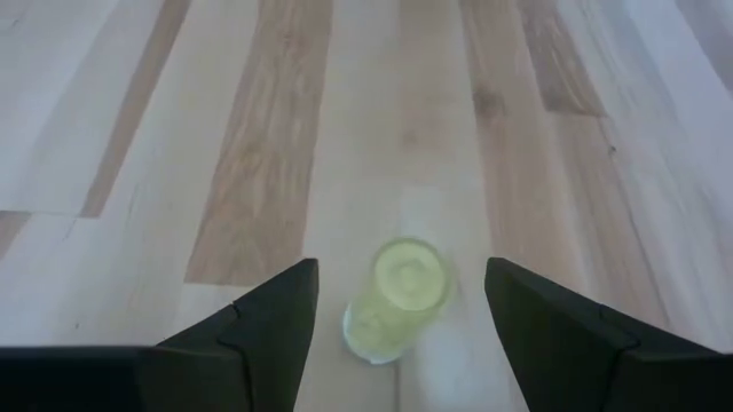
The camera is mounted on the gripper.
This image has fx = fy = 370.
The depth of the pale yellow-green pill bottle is 10 cm.
